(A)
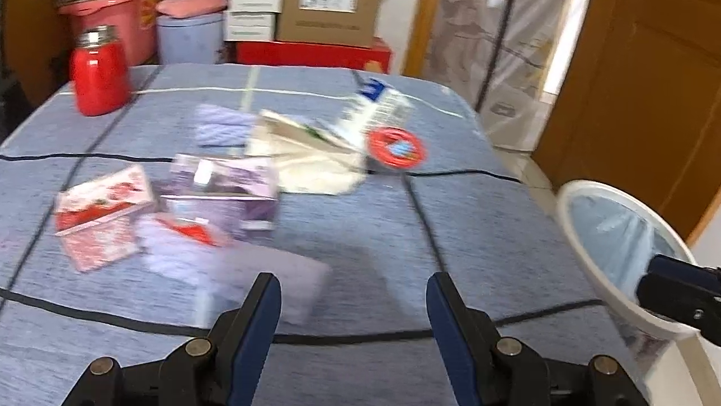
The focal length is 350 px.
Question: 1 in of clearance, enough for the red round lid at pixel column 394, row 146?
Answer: no

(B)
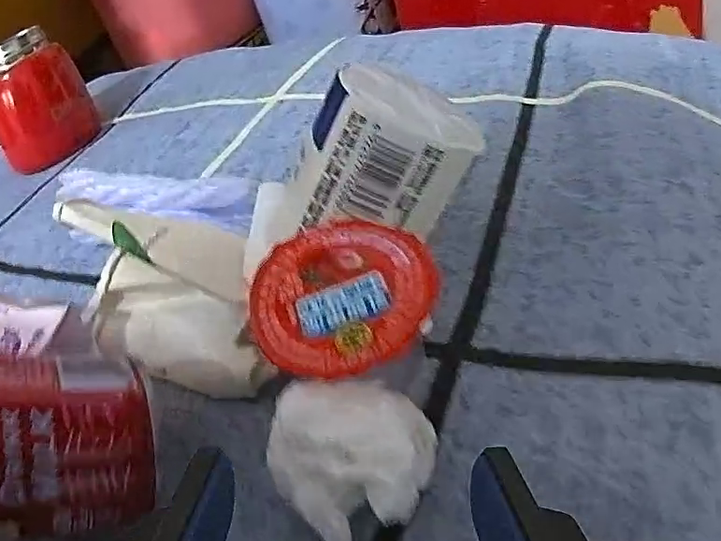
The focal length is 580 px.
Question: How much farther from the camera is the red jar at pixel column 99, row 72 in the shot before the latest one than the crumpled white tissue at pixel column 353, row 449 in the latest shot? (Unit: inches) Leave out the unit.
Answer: 7.1

